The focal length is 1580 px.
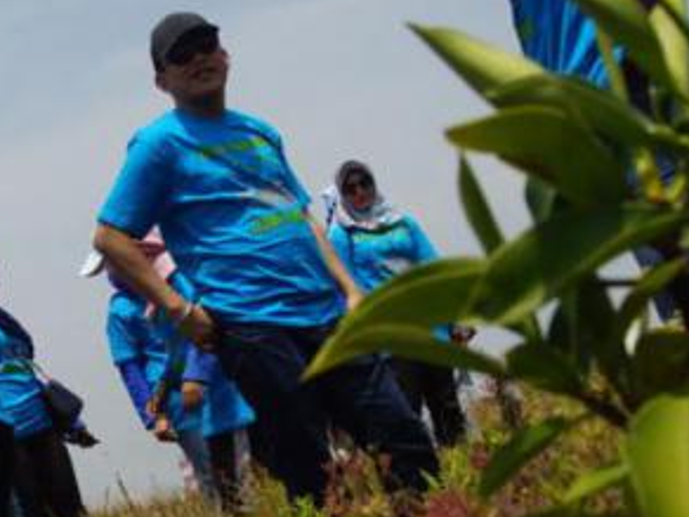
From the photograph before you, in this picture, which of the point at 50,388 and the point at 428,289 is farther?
the point at 50,388

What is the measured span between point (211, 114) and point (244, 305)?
78cm

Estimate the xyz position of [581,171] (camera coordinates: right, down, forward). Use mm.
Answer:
(151, -56, 1026)

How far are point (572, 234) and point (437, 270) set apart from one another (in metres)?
0.09

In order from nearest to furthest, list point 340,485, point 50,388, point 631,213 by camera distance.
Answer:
1. point 631,213
2. point 340,485
3. point 50,388

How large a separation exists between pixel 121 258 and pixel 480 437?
7.17 feet

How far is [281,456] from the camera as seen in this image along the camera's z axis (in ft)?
18.0

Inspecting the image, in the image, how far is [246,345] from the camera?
552 centimetres

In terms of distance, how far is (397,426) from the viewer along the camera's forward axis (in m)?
5.41

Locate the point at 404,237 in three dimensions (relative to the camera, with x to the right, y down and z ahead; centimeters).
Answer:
(37, -13, 993)

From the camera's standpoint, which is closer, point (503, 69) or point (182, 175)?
point (503, 69)

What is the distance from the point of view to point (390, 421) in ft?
17.7

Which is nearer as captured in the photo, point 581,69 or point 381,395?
point 581,69

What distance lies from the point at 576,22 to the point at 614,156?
129 inches

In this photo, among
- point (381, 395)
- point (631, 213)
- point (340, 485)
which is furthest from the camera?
point (381, 395)

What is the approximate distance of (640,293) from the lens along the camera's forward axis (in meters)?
1.07

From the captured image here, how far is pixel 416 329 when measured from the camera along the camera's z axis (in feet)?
3.53

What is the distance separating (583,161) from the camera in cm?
102

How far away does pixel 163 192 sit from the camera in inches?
225

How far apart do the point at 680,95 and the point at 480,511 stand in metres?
1.49

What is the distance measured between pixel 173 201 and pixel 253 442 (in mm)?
942

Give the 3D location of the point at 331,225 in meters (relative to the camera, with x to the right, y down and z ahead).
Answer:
(-0.08, -0.21, 10.14)

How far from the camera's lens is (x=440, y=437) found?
8.54 m
